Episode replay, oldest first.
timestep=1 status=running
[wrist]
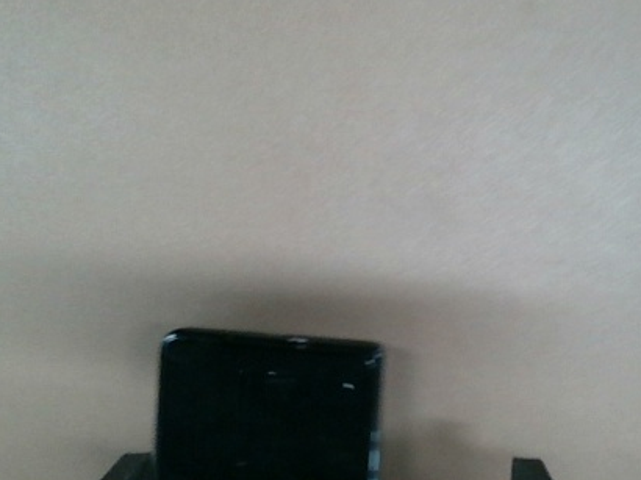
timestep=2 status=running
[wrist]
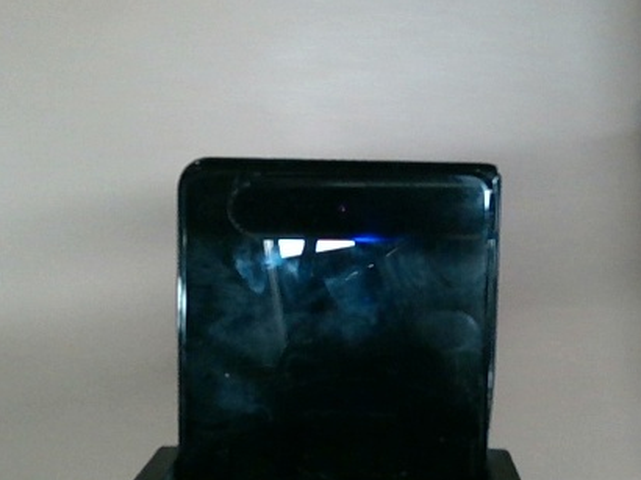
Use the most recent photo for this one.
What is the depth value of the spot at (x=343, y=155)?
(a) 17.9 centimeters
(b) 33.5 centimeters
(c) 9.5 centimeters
(b) 33.5 centimeters
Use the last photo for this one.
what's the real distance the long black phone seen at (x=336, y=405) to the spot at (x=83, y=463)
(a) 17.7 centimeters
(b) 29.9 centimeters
(b) 29.9 centimeters
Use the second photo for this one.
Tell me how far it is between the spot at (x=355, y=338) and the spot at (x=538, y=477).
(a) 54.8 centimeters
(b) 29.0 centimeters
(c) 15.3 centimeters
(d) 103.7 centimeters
(b) 29.0 centimeters
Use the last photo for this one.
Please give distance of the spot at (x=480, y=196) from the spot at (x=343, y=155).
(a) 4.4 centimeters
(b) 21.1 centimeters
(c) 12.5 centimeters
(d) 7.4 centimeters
(b) 21.1 centimeters
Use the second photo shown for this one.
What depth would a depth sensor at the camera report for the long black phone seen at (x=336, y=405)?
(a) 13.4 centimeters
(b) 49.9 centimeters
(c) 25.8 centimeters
(a) 13.4 centimeters
